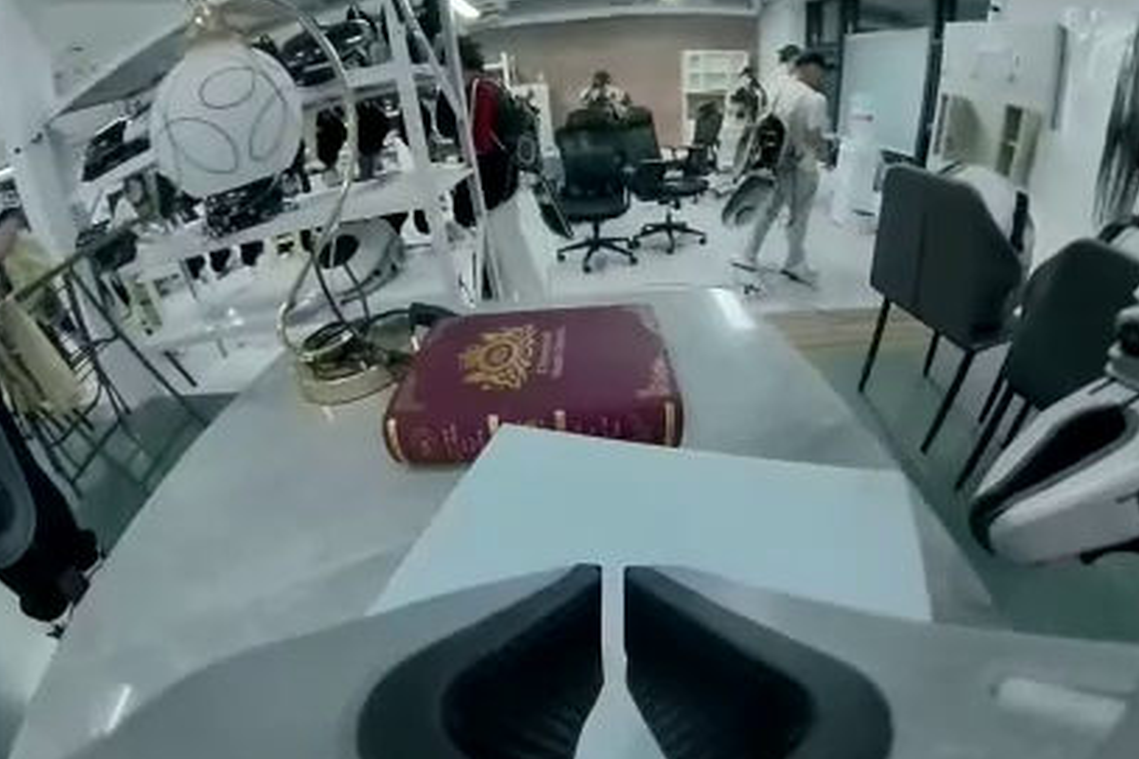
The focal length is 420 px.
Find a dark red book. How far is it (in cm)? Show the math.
Pixel: (533, 385)
Edges: (392, 396), (674, 371)
Size in the image = √((674 − 392)² + (396 − 371)²) = 283 px
True size ≈ 22.3 cm
Depth = focal length × true size ÷ size in the image = 420 × 22.3 ÷ 283 = 33.1 cm
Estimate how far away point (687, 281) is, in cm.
304.3
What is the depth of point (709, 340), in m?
0.449
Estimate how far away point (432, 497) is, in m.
0.291
